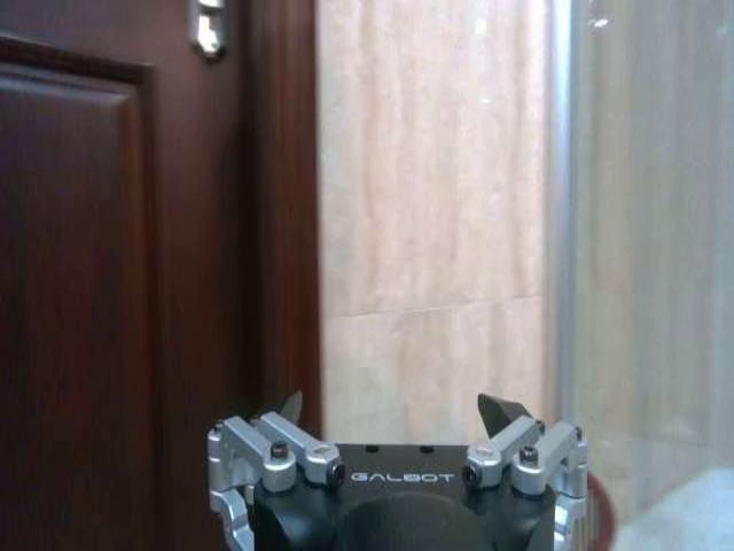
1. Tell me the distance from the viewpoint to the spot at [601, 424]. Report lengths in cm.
I'd say 81.2 cm.
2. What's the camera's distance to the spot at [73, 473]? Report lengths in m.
That's 0.475 m.
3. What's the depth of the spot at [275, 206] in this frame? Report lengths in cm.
50.0 cm from the camera.
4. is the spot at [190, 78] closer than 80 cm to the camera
Yes.
